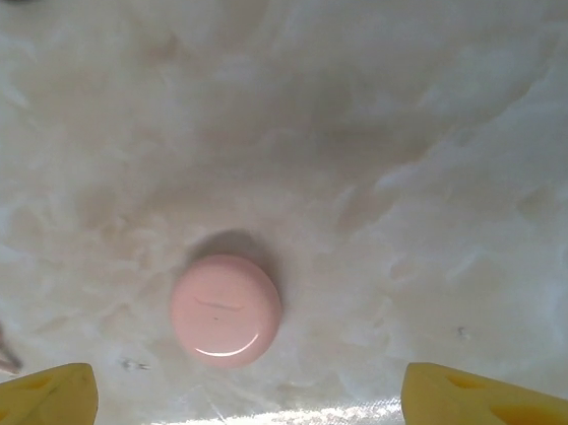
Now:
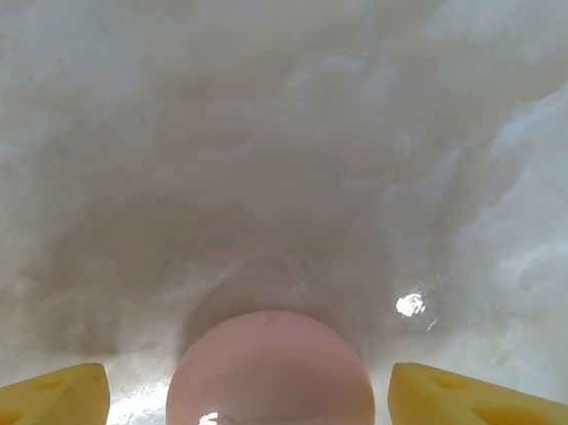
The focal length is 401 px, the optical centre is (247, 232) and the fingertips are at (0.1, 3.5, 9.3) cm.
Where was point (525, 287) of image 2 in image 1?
[395, 277]
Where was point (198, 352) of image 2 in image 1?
[189, 276]
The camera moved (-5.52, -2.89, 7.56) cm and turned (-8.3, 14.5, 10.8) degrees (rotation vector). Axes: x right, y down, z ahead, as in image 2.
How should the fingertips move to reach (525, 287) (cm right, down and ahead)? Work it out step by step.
Match in image 1: (395, 277)
Lens distortion: small
With the camera's turn undone = (395, 277) rotated by (8.3, -14.5, -10.8) degrees = (288, 200)
Disparity in x = 288 - 525 = -237 px
Pixels from centre = 288 - 247 = 41 px
Depth = (focal length × move right - pixels from centre × move ahead) / disparity = (401 × (-5.52) - 41 × 7.56) / (-237) = (-2213.52 - 309.96) / (-237) = -2523.48 / (-237) = 10.6 cm
Right of the camera ≈ 7.5 cm
Down from the camera ≈ 1.5 cm
Offset = (right, down, depth) - fingertips = (7.5, 1.5, 10.6) - (0.1, 3.5, 9.3) = (7.4, -2.0, 1.3) cm
Between the fingers? no
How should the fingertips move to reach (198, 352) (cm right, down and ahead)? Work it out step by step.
Match in image 1: (189, 276)
Lens distortion: small
With the camera's turn undone = (189, 276) rotated by (8.3, -14.5, -10.8) degrees = (85, 240)
Disparity in x = 85 - 198 = -113 px
Pixels from centre = 85 - 247 = -162 px
Depth = (focal length × move right - pixels from centre × move ahead) / disparity = (401 × (-5.52) - (-162) × 7.56) / (-113) = (-2213.52 - (-1224.72)) / (-113) = -988.8 / (-113) = 8.8 cm
Right of the camera = (x - centre x) × depth / focal length = (198 - 247) × 8.8 / 401 = -1.1 cm
Down from the camera = (y - centre y) × depth / focal length = (352 - 232) × 8.8 / 401 = 2.6 cm
Offset = (right, down, depth) - fingertips = (-1.1, 2.6, 8.8) - (0.1, 3.5, 9.3) = (-1.2, -0.9, -0.5) cm
Between the fingers? maybe
